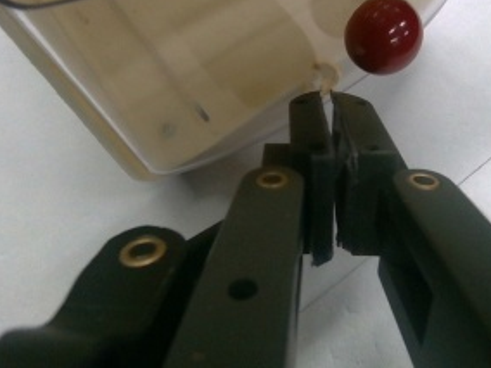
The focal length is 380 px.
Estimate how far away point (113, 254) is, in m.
0.061
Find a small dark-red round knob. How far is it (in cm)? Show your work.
Location: (382, 33)
Edge pixels: (355, 63), (411, 7)
Span in the image = sqrt((411 - 355)^2 + (63 - 7)^2) = 79 px
True span ≈ 1.7 cm
Distance = focal length * true span / span in the image = 380 * 1.7 / 79 = 8.2 cm
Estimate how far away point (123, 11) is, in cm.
13.7
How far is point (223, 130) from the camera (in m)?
0.115
